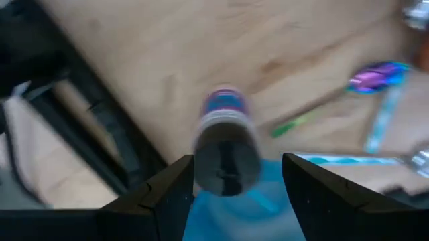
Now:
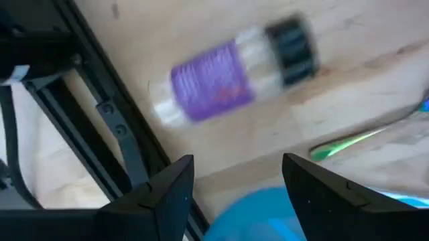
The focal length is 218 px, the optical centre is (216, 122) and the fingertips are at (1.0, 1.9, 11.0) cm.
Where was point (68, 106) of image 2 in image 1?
[61, 111]
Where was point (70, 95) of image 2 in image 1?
[62, 101]
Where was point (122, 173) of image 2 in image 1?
[115, 164]
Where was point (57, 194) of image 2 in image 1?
[56, 190]
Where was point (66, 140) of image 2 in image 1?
[61, 140]
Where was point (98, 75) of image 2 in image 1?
[85, 82]
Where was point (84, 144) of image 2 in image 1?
[79, 142]
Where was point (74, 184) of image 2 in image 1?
[71, 178]
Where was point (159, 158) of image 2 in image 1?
[144, 145]
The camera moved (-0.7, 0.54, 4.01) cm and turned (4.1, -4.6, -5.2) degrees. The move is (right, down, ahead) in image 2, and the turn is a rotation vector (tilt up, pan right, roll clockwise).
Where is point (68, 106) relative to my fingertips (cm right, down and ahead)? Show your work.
In image 1: (61, 111)
Lens distortion: small
With the camera's turn undone = (61, 111) rotated by (-4.1, 4.6, 5.2) degrees = (87, 114)
Disparity in x = 87 - 68 = 19 px
Pixels from centre = 87 - 216 = -129 px
Depth = (focal length × move right - pixels from centre × move ahead) / disparity = (218 × (-0.7) - (-129) × 4.01) / 19 = (-152.6 - (-517.29)) / 19 = 364.69 / 19 = 19.2 cm
Right of the camera ≈ -13.2 cm
Down from the camera ≈ -1.4 cm
From the fingertips = (right, down, depth) - fingertips = (-13.2, -1.4, 19.2) - (1.0, 1.9, 11.0) = (-14.2, -3.3, 8.2) cm
Is that point where the fingertips would close? no
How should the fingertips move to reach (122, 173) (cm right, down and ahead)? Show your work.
In image 1: (115, 164)
Lens distortion: small
With the camera's turn undone = (115, 164) rotated by (-4.1, 4.6, 5.2) degrees = (130, 170)
Disparity in x = 130 - 122 = 8 px, too small to triangulate
Estimated depth ≈ 22.0 cm
Right of the camera = (x - centre x) × depth / focal length = (122 - 216) × 22.0 / 218 = -9.5 cm
Down from the camera = (y - centre y) × depth / focal length = (173 - 122) × 22.0 / 218 = 5.1 cm
From the fingertips = (right, down, depth) - fingertips = (-9.5, 5.1, 22.0) - (1.0, 1.9, 11.0) = (-10.5, 3.2, 11.0) cm
Is that point where the fingertips would close? no
